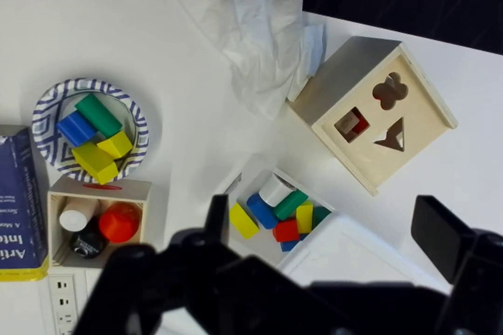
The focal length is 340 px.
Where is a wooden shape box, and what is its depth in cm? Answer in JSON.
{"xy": [377, 123], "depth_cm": 43.6}
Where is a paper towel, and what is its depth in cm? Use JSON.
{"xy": [262, 56], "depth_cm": 49.2}
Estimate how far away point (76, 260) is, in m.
0.516
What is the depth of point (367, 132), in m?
0.437
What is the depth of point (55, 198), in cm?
46.9
